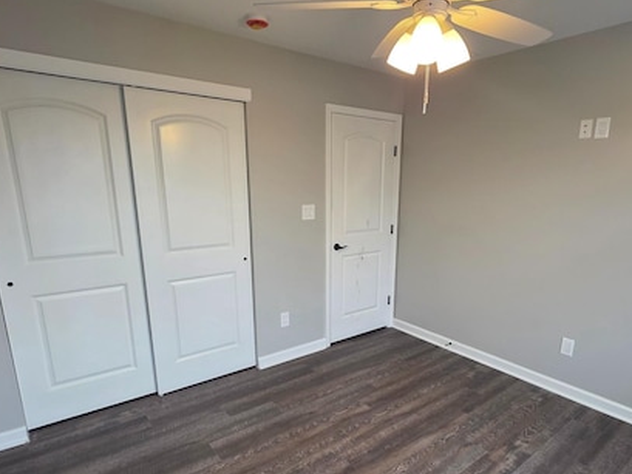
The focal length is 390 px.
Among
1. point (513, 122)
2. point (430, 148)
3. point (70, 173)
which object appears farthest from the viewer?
point (430, 148)

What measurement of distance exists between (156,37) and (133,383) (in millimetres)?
2095

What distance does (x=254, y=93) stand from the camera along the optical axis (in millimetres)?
2742

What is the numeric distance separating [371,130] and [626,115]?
177cm

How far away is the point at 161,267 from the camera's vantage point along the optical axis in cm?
254

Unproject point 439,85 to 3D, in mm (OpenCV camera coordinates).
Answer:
(1007, -1191, 3183)

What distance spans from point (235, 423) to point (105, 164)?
1.67m

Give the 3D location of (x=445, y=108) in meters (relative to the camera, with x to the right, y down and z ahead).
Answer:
(1.05, -1.00, 3.15)

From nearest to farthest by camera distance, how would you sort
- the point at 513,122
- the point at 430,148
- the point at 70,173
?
the point at 70,173, the point at 513,122, the point at 430,148

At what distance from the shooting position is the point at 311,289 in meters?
3.21

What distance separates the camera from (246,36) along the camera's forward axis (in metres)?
2.66

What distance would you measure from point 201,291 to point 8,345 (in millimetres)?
1034

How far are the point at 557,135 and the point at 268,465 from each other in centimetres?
263

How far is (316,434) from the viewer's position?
213 cm

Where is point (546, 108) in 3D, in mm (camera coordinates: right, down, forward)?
(1511, -822, 2512)

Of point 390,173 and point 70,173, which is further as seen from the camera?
point 390,173

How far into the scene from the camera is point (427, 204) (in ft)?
11.0

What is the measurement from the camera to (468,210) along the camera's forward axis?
118 inches

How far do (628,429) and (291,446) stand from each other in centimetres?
200

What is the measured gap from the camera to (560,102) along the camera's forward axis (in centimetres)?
244

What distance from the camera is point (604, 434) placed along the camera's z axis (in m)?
2.02

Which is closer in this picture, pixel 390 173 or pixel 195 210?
pixel 195 210
